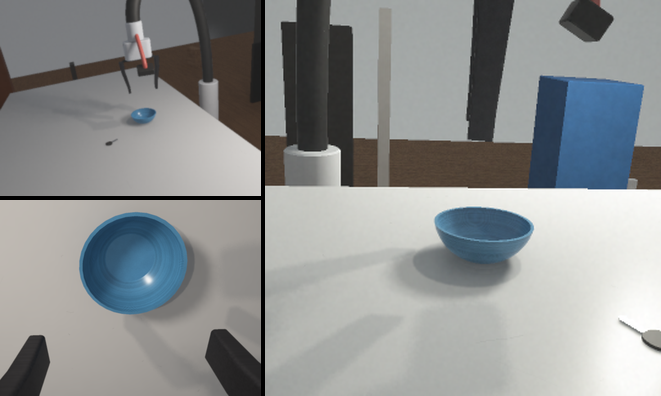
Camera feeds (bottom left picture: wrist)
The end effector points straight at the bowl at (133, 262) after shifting 1.7 centimetres right and 1.1 centimetres up.
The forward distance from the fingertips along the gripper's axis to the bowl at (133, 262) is 11.7 centimetres.
